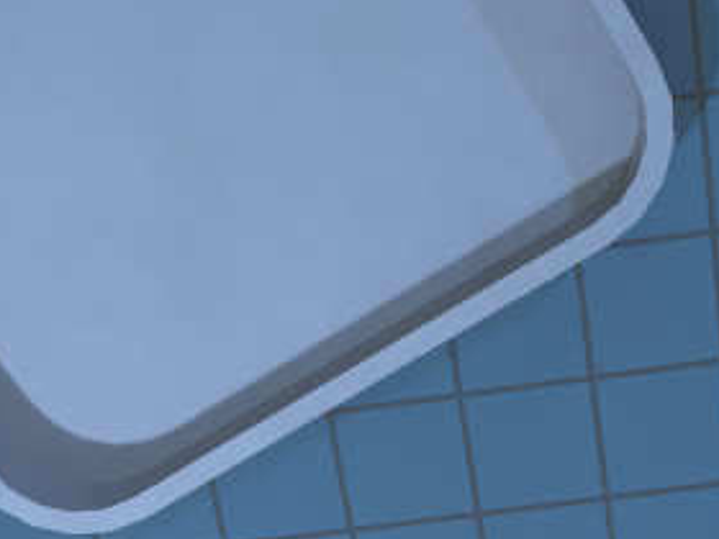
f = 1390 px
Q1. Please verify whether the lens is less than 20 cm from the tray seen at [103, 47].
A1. No

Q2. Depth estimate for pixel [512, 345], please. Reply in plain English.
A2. Estimated at 33.6 cm.

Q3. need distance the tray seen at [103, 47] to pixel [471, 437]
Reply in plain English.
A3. ~12.7 cm

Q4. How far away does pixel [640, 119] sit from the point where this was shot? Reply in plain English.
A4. 31.0 cm, roughly.

